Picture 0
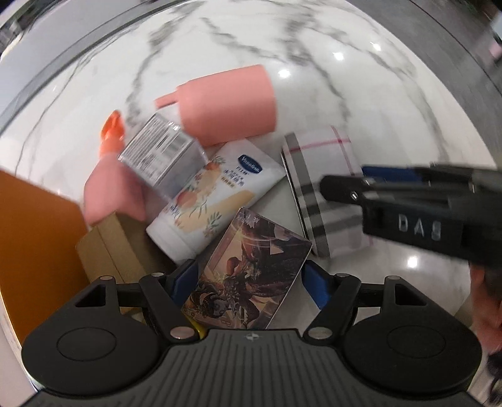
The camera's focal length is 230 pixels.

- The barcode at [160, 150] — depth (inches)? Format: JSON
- {"estimate_in": 6}
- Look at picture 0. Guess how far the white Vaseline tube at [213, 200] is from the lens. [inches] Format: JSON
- {"estimate_in": 7}
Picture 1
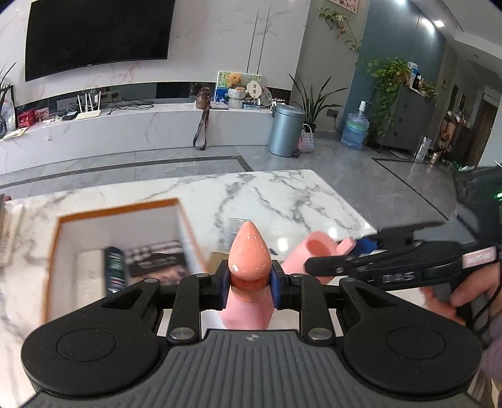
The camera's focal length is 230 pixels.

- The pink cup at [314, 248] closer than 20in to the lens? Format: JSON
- {"estimate": true}
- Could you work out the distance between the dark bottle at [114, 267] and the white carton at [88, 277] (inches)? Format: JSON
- {"estimate_in": 2}
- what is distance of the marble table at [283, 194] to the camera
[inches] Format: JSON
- {"estimate_in": 25}
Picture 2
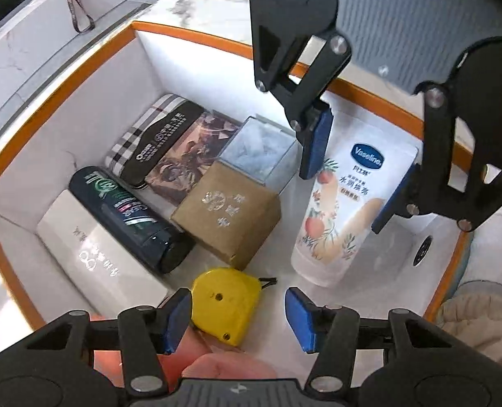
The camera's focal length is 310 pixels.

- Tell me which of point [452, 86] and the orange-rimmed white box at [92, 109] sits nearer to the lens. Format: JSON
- {"estimate": "point [452, 86]"}
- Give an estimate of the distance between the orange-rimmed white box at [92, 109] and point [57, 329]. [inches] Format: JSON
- {"estimate_in": 7}
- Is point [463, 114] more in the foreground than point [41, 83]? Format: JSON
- {"estimate": true}
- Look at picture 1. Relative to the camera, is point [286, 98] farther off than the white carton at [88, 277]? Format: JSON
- {"estimate": true}
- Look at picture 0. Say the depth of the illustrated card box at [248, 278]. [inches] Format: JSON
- {"estimate_in": 5}
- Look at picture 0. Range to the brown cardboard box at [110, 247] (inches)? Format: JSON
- {"estimate_in": 5}
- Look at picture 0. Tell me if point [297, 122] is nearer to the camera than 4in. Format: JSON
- {"estimate": false}
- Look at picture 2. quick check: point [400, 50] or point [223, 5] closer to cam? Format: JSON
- {"estimate": "point [400, 50]"}
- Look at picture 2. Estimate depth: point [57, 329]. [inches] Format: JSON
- {"estimate_in": 3}
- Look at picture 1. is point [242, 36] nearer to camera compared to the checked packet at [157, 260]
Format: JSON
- {"estimate": false}
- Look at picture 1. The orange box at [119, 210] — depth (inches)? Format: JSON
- {"estimate_in": 13}
